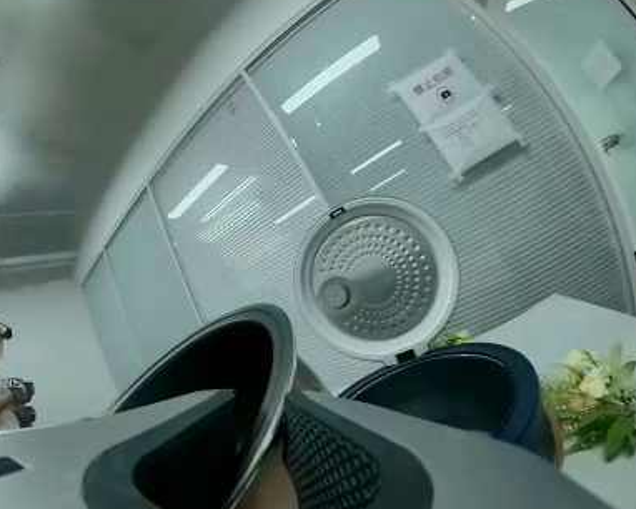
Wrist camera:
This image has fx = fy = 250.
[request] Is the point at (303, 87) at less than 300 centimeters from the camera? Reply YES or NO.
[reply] YES.
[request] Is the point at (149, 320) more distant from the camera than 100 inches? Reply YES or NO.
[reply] NO.
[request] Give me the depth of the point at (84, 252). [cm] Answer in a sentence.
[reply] Seen from the camera, the point at (84, 252) lies at a depth of 213.9 centimeters.
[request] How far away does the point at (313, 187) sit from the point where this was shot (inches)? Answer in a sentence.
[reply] Seen from the camera, the point at (313, 187) lies at a depth of 46.3 inches.
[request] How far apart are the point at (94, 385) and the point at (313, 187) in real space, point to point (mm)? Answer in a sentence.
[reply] A string stretched from the point at (94, 385) to the point at (313, 187) would measure 3247 millimeters.
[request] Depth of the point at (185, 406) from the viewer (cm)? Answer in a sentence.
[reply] The point at (185, 406) appears at a camera distance of 7.3 centimeters.
